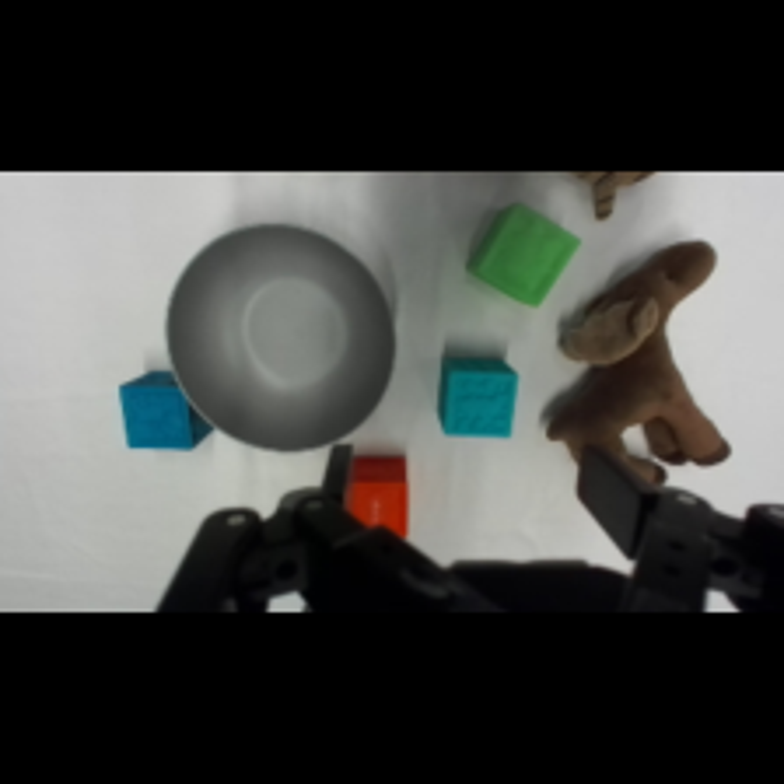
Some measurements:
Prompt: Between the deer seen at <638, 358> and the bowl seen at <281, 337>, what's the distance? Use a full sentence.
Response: Going straight from the deer seen at <638, 358> to the bowl seen at <281, 337> covers 30.1 cm.

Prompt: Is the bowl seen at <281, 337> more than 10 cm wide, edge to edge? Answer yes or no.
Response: yes

